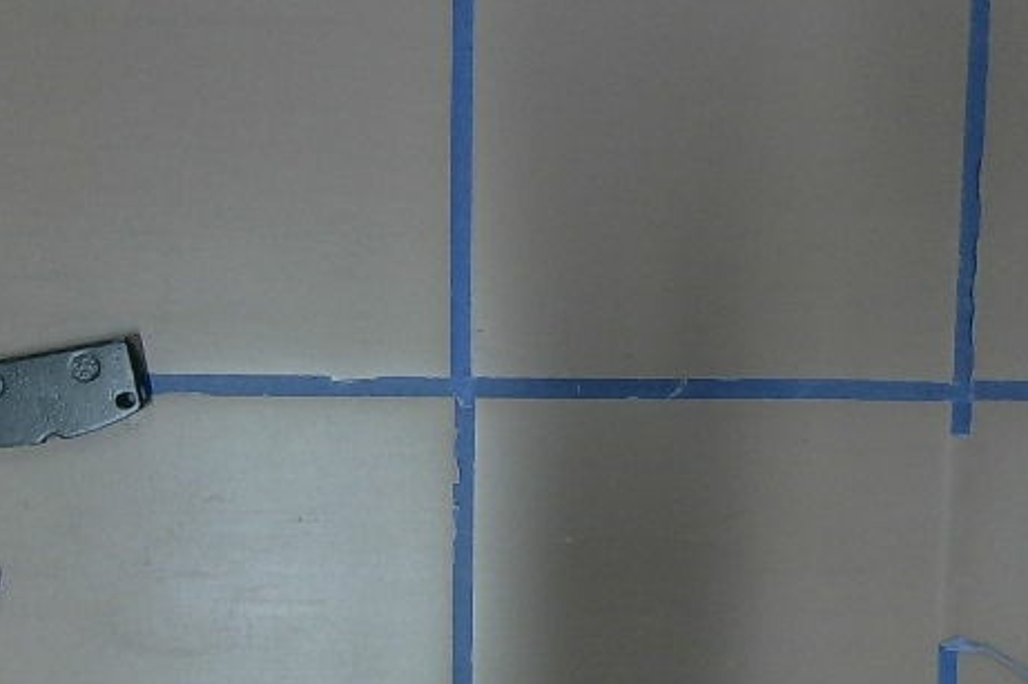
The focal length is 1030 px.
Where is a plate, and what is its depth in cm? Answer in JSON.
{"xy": [43, 395], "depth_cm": 48.1}
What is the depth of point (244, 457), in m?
0.496
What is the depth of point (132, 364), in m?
0.483
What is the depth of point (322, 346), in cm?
49.3
